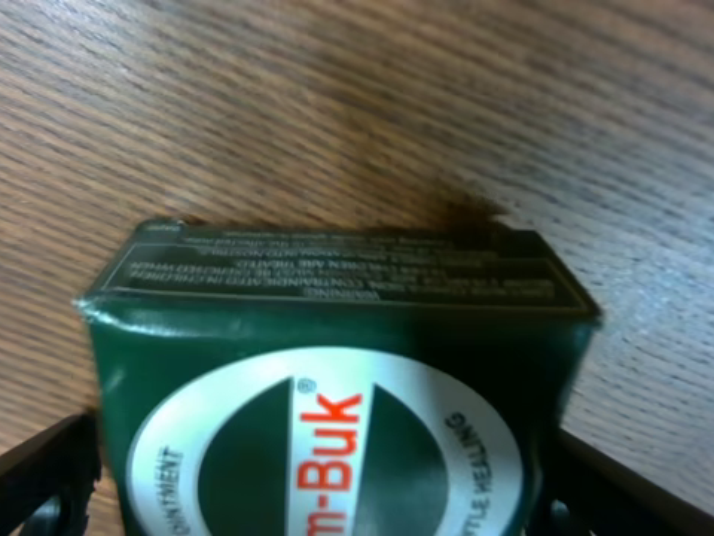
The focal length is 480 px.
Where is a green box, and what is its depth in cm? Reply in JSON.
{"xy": [335, 367], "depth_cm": 6.0}
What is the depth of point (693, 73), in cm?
7.2
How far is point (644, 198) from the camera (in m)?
0.08
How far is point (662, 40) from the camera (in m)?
0.07
